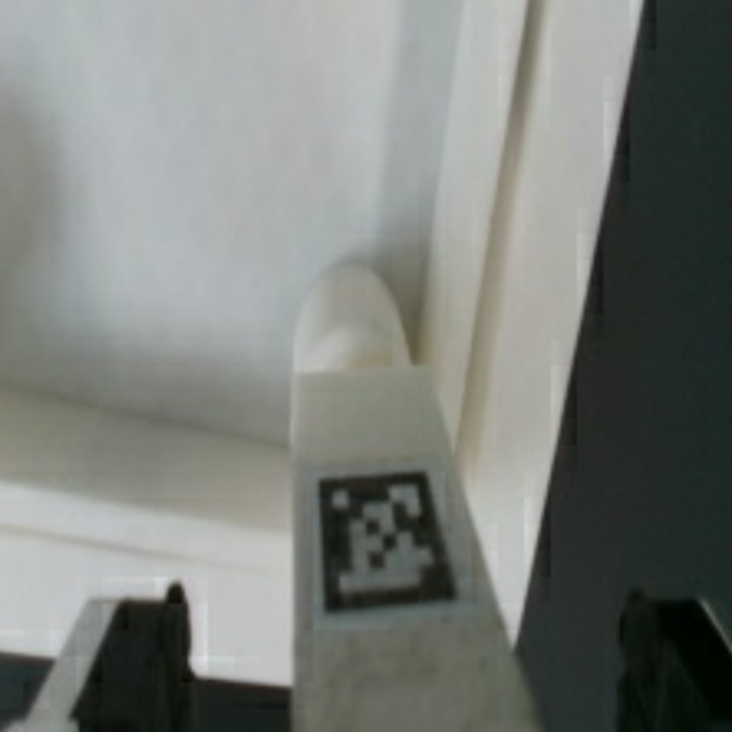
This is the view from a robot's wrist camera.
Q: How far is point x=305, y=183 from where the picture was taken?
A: 138 millimeters.
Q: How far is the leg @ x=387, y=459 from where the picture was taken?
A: 93 millimeters.
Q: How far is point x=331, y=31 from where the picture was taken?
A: 130 millimeters.
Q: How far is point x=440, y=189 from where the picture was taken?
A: 141 millimeters.
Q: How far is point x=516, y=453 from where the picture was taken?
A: 133 millimeters.
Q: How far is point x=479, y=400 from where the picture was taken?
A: 129 millimeters.
